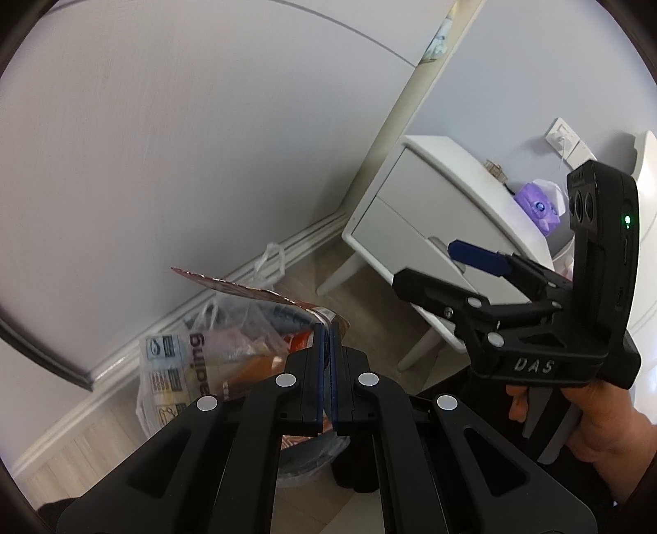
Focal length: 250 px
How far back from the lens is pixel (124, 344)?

0.375 m.

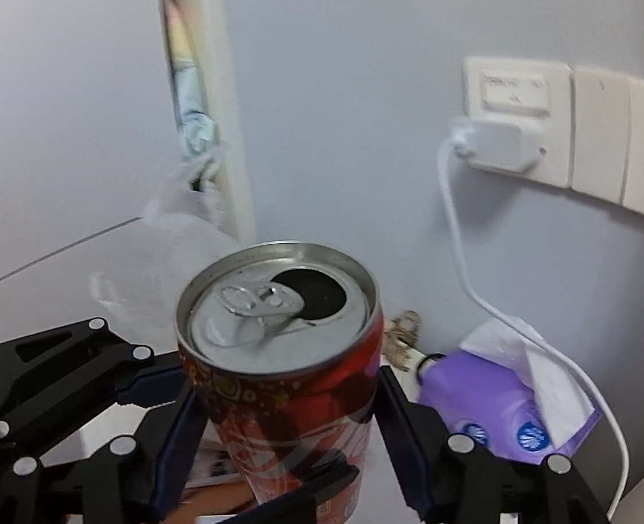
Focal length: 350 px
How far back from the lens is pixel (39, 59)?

0.289 m.

